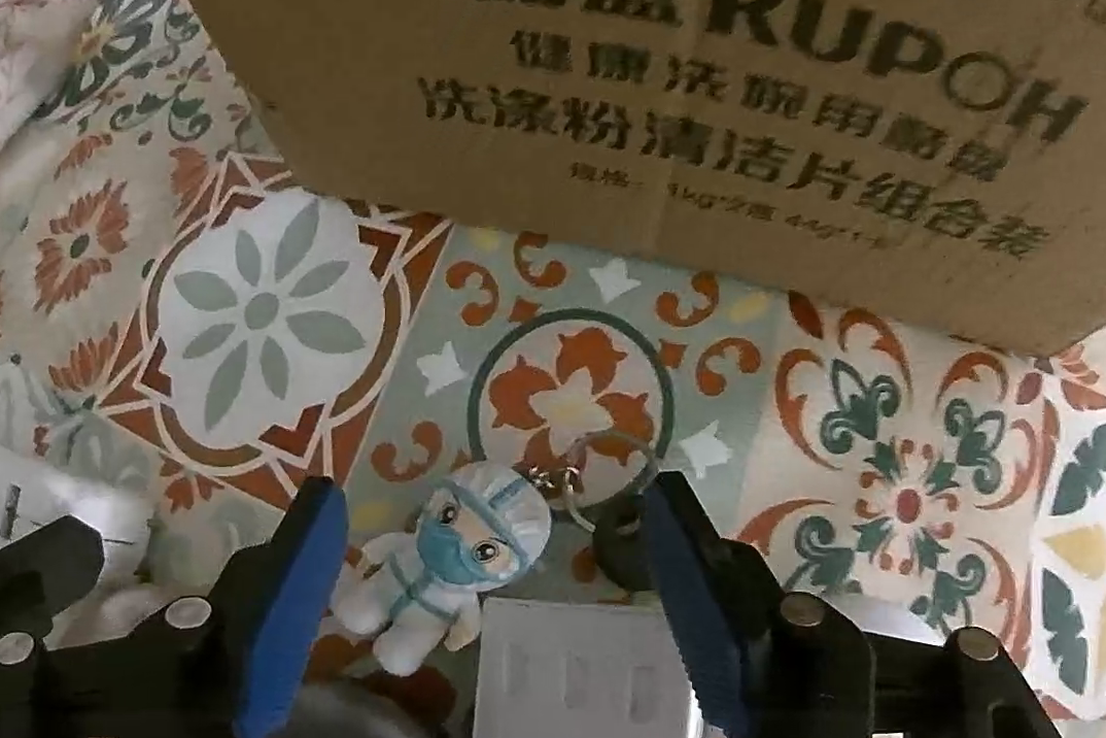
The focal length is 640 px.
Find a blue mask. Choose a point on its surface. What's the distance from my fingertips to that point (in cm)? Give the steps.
Where the fingertips would meet: pixel (496, 500), depth ≈ 12.9 cm
Blue mask: pixel (439, 543), depth ≈ 12.0 cm
Ahead = object depth − fingertip depth = 12.0 − 12.9 = -0.9 cm
Right of the fingertips ≈ -1.1 cm
Down from the fingertips ≈ 0.7 cm
Distance = √(ahead² + right² + down²) = √((-0.9)² + (-1.1)² + 0.7²) = 1.6 cm
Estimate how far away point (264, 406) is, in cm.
16.3
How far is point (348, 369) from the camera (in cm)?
16.4
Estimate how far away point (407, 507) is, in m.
0.15
